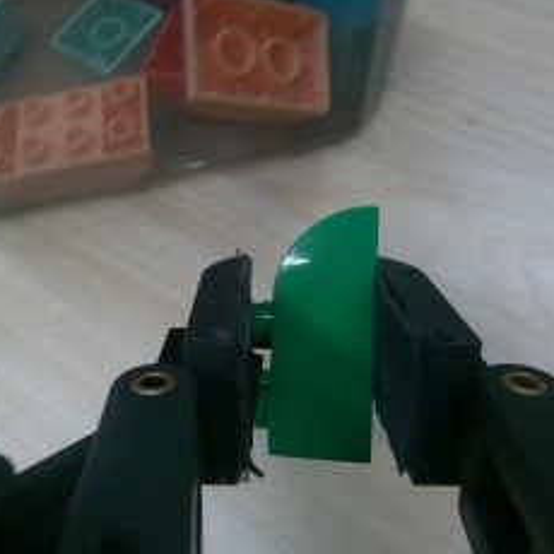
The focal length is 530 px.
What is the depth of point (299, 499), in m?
0.154
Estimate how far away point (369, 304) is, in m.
0.098
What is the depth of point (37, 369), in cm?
18.1
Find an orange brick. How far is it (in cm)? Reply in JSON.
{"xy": [63, 140], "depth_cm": 17.8}
